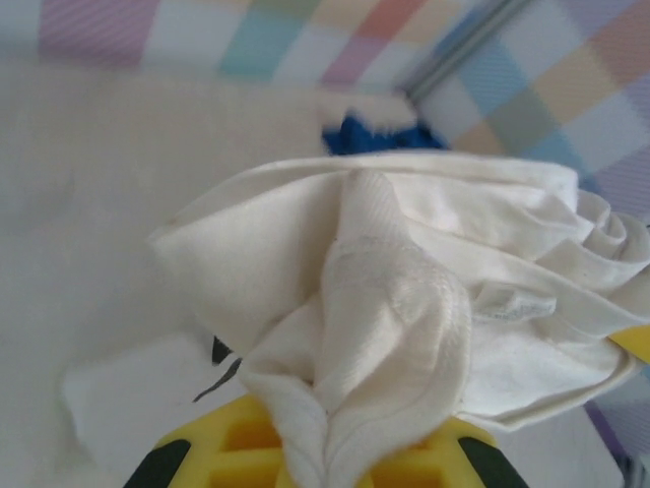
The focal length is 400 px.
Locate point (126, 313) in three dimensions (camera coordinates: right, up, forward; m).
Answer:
(-0.137, -0.049, 0.283)

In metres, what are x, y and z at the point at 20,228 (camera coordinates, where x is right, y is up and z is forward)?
(-0.202, 0.012, 0.266)

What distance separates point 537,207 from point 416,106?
69.3cm

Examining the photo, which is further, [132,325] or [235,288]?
[132,325]

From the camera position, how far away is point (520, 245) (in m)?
0.128

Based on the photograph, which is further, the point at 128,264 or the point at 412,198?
the point at 128,264

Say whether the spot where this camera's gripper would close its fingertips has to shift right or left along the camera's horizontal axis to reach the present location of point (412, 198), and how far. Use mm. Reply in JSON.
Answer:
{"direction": "right", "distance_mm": 26}

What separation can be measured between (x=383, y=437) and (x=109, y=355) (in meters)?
0.256

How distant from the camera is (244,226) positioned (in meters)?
0.109

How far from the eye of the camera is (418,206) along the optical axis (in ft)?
0.382

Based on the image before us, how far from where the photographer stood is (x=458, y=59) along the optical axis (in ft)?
2.219

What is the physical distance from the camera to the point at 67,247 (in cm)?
27.9

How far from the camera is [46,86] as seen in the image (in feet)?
1.052

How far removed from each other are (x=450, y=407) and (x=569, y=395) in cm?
12.3

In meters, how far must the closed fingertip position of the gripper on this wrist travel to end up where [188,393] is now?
0.224

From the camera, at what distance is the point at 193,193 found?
0.360m

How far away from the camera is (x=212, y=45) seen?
42.1 cm

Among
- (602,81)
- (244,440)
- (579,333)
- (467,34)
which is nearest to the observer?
(244,440)

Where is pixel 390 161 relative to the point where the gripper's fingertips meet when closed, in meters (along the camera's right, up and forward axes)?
(0.019, 0.058, 0.018)

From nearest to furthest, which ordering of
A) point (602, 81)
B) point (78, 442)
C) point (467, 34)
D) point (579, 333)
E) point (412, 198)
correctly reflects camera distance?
1. point (412, 198)
2. point (579, 333)
3. point (78, 442)
4. point (602, 81)
5. point (467, 34)

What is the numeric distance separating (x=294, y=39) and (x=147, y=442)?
1.444ft

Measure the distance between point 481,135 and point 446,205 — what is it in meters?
0.660

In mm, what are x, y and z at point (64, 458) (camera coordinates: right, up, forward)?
(-147, -123, 228)

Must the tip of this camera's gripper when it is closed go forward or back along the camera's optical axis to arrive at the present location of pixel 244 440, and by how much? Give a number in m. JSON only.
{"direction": "back", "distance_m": 0.021}

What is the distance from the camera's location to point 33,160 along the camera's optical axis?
29.0 cm

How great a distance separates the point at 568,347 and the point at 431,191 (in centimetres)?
8.5
